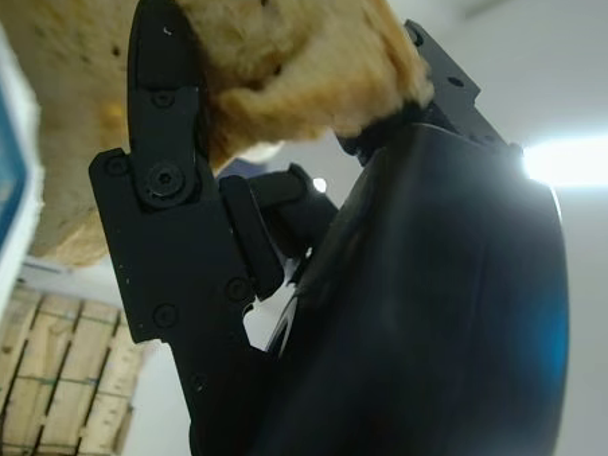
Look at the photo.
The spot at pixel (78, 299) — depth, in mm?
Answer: Approx. 3101 mm
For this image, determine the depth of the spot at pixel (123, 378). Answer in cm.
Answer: Approx. 322.8 cm
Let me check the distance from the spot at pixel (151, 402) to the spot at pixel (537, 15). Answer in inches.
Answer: Approx. 163.8 in
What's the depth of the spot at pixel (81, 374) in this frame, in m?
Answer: Approx. 3.052 m
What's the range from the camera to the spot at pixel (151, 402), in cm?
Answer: Approx. 327.6 cm
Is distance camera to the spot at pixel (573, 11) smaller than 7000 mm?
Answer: Yes
